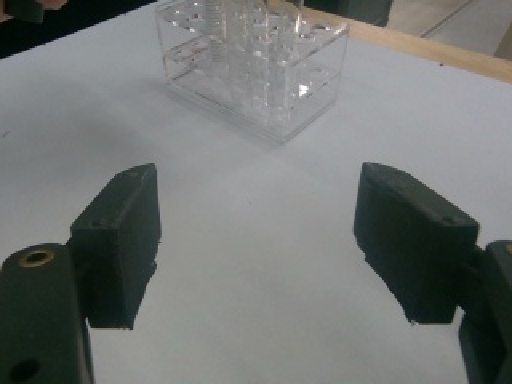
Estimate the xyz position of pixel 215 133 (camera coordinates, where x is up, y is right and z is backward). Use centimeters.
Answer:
(5.1, -3.6, -30.2)

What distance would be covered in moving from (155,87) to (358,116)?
20.4 centimetres

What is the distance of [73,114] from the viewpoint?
1.046ft

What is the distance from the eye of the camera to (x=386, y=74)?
372mm

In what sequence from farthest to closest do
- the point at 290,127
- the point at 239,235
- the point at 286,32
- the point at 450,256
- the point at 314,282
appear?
the point at 290,127, the point at 286,32, the point at 239,235, the point at 314,282, the point at 450,256

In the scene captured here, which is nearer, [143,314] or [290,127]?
[143,314]

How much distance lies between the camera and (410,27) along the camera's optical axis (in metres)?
2.103

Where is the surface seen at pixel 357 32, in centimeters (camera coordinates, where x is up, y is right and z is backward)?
(22.1, 14.0, -49.1)

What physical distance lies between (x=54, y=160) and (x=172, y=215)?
120mm

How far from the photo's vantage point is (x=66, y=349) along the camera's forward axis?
0.156 ft

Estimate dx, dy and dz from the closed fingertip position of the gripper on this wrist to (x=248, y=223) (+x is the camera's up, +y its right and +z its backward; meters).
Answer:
(-0.015, -0.007, -0.124)

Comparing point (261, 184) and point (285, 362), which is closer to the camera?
point (285, 362)

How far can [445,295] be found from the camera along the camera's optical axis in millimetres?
78

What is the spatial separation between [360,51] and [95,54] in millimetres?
311

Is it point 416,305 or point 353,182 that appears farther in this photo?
point 353,182

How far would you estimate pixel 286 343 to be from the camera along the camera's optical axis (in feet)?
0.602

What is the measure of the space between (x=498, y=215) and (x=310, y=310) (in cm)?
15.1

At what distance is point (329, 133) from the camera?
0.304m

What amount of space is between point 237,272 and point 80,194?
13.4 cm

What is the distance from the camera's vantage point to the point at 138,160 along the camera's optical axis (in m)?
0.277

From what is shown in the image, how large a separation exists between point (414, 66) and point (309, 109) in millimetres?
150

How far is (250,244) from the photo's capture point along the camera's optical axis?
225 mm

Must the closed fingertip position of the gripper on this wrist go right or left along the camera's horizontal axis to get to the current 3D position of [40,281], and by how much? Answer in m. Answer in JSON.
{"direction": "left", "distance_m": 0.040}

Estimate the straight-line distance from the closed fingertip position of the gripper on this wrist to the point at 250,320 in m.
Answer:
0.101

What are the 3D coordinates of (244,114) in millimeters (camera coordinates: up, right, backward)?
(70, -11, -314)

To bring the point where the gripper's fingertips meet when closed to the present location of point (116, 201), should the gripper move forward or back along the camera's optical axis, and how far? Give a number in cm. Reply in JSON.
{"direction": "back", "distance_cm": 3.4}

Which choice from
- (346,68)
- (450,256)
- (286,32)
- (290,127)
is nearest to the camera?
(450,256)
